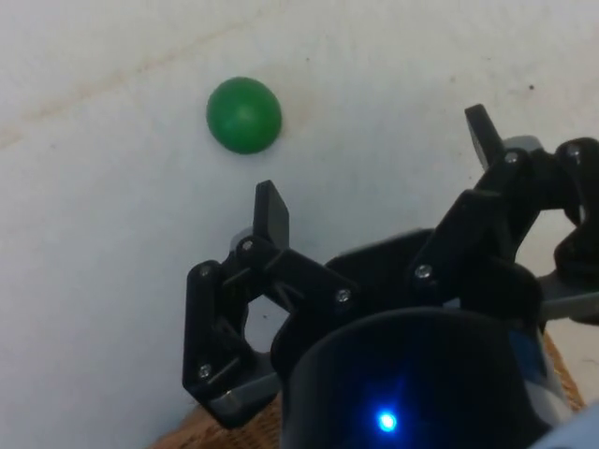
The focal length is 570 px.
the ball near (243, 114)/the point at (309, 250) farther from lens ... The point at (309, 250).
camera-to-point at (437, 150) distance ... 35.7 cm.
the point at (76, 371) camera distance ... 44.5 cm.
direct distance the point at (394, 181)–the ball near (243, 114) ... 11.1 cm.
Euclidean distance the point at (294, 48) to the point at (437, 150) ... 10.8 cm.
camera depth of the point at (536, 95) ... 34.1 cm.
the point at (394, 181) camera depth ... 36.7 cm.
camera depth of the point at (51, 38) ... 34.1 cm.
